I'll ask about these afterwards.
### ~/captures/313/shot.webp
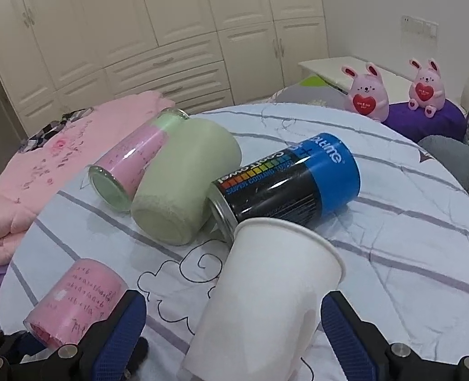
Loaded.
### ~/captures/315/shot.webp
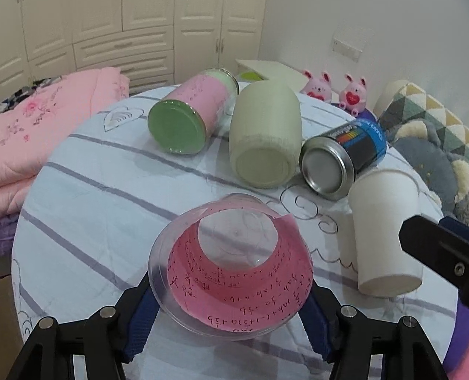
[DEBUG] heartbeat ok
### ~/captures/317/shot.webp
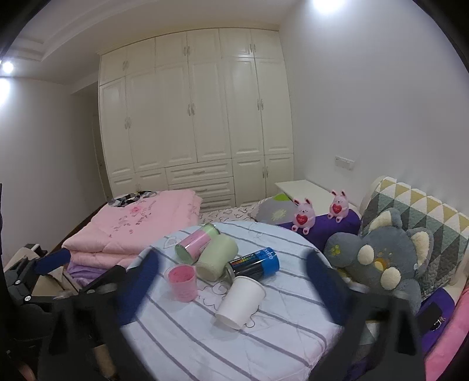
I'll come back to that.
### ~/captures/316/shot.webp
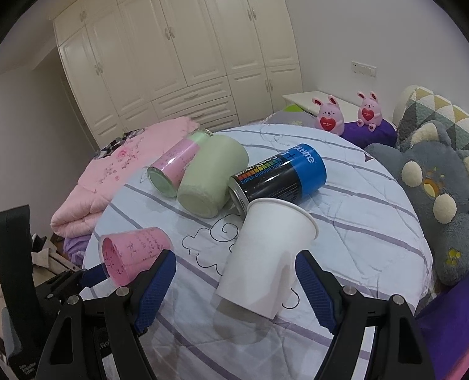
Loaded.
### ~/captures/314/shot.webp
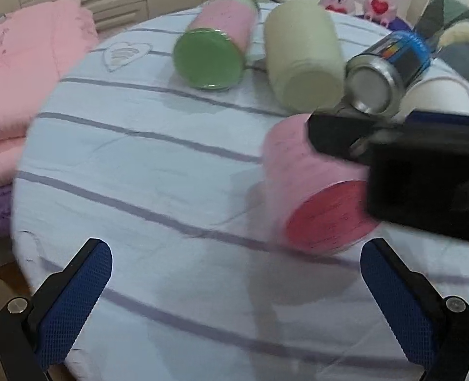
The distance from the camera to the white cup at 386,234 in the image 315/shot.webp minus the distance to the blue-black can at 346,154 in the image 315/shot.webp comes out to -5.0 cm.
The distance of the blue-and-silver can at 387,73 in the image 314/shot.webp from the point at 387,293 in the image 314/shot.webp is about 19.9 cm.
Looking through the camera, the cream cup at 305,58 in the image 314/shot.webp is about 21.6 cm away.
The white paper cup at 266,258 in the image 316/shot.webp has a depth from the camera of 13.1 cm.
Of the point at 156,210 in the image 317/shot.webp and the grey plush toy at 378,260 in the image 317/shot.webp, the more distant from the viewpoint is the point at 156,210 in the image 317/shot.webp.
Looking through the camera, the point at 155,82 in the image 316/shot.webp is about 153.8 cm away.
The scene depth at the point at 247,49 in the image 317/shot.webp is 162.6 cm.
